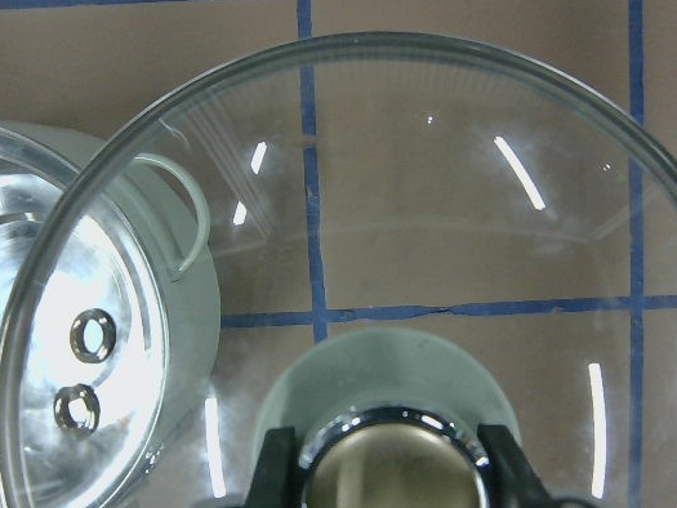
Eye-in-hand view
Input: distance camera the spot at (344,116)
Report lengths in centimeters.
Output: The depth is 41.8 centimetres.
Input: Which is farther away in this picture, the spot at (387,182) or the spot at (417,444)?
Output: I'd go with the spot at (387,182).
Input: How far away does the spot at (582,306) sit from the point where this was shot? Report lengths in centimeters.
Output: I'd estimate 43.4 centimetres.
Input: how far away is the spot at (534,38) from the camera in this shot
Report lengths in centimeters.
Output: It's roughly 41.4 centimetres from the lens.
Input: Tell me how much more distant the spot at (363,243) is than the spot at (50,159). Report lengths in centimeters.
Output: The spot at (363,243) sits 13.1 centimetres further back.
